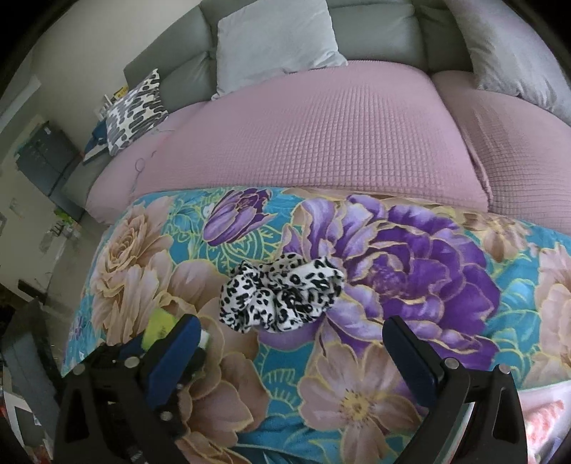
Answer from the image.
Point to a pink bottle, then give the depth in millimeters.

no pink bottle in this image

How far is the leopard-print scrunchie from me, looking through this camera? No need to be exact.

137 millimeters

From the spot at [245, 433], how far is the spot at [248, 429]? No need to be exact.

5 millimeters

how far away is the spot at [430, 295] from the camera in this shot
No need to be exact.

128 millimeters

